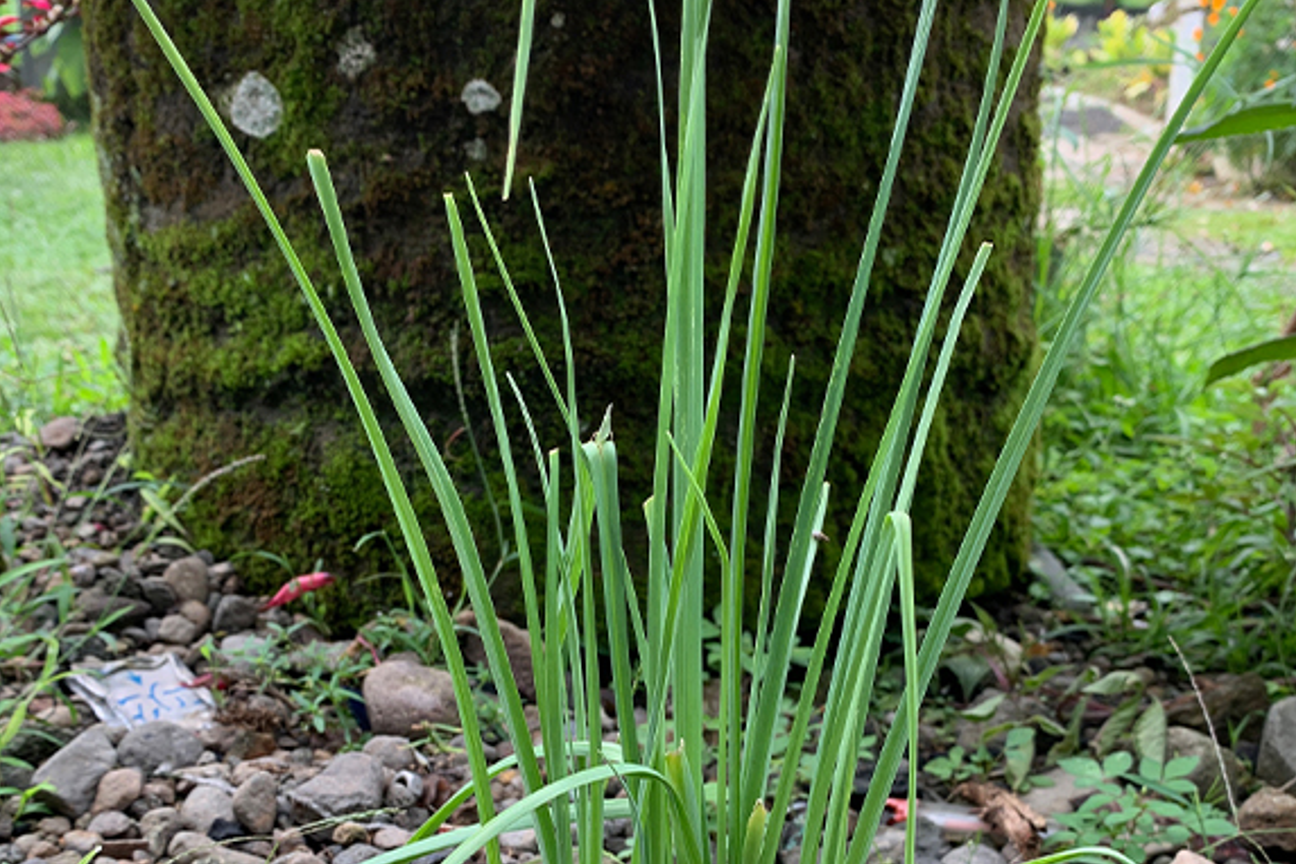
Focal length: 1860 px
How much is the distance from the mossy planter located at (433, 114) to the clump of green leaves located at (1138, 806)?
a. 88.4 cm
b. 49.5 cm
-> b
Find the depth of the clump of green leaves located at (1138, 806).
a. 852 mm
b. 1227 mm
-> a
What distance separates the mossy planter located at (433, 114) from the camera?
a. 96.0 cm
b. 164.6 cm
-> a
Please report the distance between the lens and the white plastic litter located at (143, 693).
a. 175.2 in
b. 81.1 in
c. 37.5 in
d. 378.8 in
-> c
